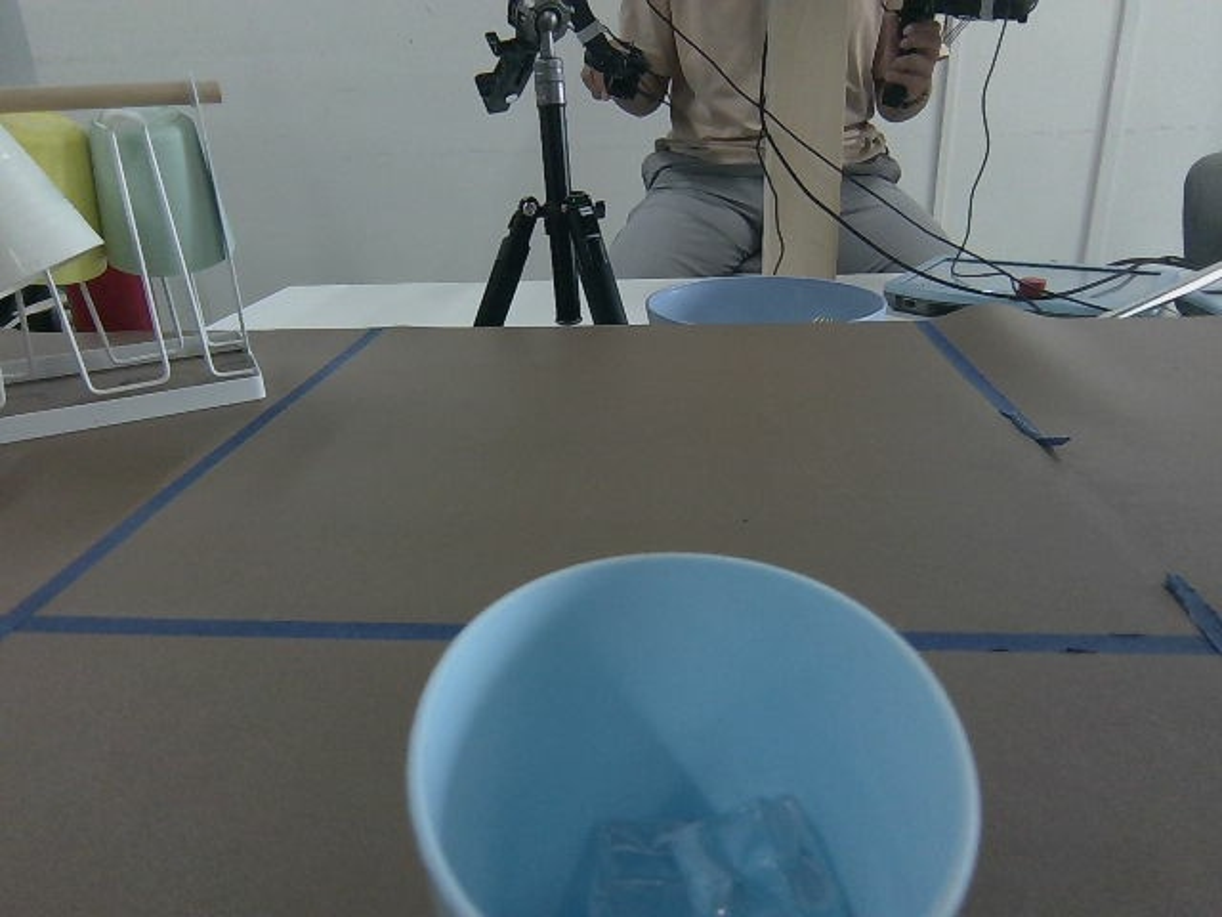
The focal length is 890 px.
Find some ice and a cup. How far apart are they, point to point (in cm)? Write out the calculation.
Ice: pixel (716, 860), depth ≈ 18.8 cm
Cup: pixel (699, 726), depth ≈ 19.9 cm
Gap in the image plane ≈ 2.5 cm
Depth gap = 19.9 − 18.8 = 1.1 cm
Distance = √(gap in the image plane² + depth gap²) = √(2.5² + 1.1²) = 2.7 cm
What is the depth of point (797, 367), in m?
0.546
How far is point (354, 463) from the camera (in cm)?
43.4
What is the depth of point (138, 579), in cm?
33.5
